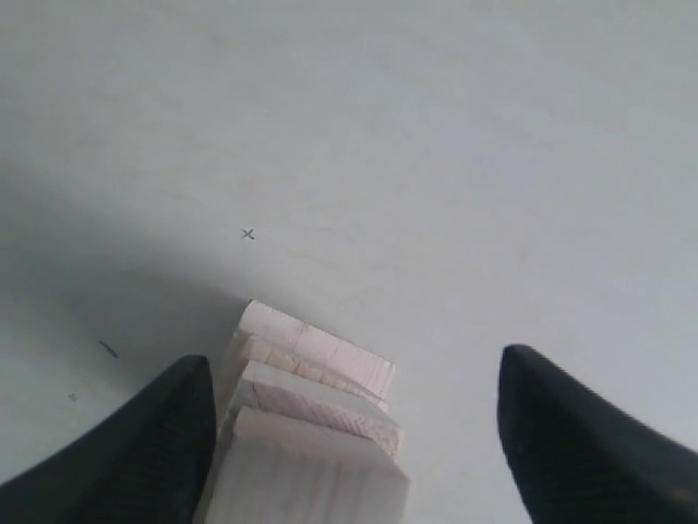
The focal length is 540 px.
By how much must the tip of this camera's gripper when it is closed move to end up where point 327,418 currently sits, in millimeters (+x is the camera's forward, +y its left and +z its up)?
(28, 7, -15)

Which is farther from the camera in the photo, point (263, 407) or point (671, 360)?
point (671, 360)

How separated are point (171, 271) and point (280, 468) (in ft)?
0.808

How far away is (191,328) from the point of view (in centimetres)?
33.0

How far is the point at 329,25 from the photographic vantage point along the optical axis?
0.375 metres

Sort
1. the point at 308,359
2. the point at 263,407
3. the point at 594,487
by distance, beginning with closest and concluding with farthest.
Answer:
the point at 594,487 → the point at 263,407 → the point at 308,359

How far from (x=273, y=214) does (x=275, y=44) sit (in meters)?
0.118

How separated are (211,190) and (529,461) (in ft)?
0.922

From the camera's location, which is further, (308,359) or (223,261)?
(223,261)

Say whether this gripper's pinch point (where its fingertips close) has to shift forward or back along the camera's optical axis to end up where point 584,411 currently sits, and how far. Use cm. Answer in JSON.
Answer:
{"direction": "back", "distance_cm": 3.3}

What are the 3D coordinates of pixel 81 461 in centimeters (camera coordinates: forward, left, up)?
(7.7, 3.8, -3.1)

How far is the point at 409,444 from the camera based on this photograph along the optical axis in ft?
1.102

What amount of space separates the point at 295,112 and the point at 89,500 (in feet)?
1.040

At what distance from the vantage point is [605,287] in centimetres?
37.0

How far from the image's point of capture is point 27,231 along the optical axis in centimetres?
32.7

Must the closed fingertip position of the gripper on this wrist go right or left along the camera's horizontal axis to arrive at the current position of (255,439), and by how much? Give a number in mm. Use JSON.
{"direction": "left", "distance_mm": 20}

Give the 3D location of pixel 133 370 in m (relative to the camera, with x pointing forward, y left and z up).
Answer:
(0.322, 0.127, -0.077)

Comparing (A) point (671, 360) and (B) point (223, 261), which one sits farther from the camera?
(A) point (671, 360)

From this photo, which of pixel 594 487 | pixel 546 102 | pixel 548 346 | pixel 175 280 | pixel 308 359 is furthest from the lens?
pixel 546 102

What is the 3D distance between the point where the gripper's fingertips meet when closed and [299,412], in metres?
0.034

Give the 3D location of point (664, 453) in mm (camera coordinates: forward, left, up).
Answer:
(75, -44, -29)

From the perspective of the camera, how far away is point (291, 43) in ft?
1.212

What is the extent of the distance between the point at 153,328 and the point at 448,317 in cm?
18.6

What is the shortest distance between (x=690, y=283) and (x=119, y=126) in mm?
400

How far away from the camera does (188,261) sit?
336mm

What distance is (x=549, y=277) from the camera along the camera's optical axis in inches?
14.40

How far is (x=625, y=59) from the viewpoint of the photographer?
15.85 inches
